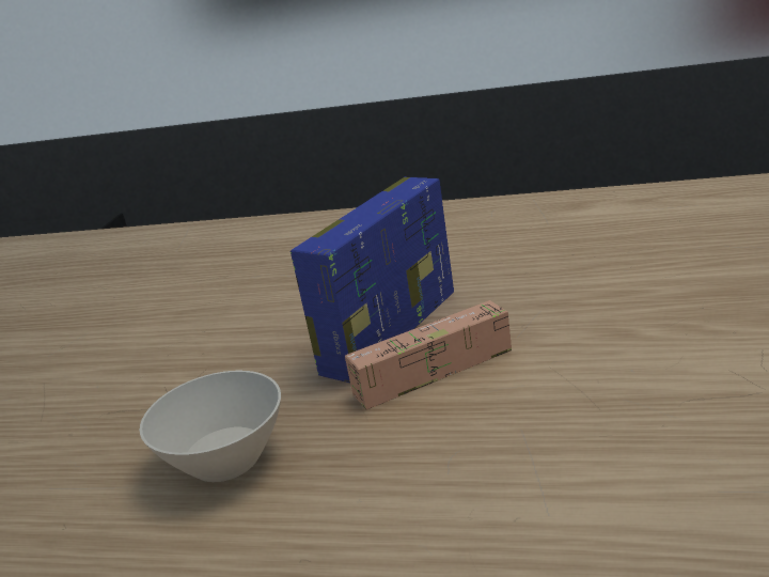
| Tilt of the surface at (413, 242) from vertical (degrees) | 0 deg |
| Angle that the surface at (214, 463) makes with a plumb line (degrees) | 27 deg |
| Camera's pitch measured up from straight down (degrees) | 65 deg |
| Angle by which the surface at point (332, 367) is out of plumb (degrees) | 0 deg |
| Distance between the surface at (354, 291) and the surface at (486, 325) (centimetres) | 9 cm |
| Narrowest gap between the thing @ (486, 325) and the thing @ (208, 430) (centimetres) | 5 cm |
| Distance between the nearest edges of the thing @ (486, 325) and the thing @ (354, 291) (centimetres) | 1 cm |
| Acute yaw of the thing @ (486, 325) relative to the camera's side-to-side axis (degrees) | 26 deg |
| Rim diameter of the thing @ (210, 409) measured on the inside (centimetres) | 8 cm |
